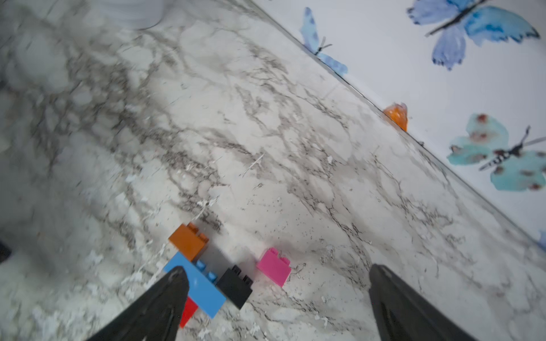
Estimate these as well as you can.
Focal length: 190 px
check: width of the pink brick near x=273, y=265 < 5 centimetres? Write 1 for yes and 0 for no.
1
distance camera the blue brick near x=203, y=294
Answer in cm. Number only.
18
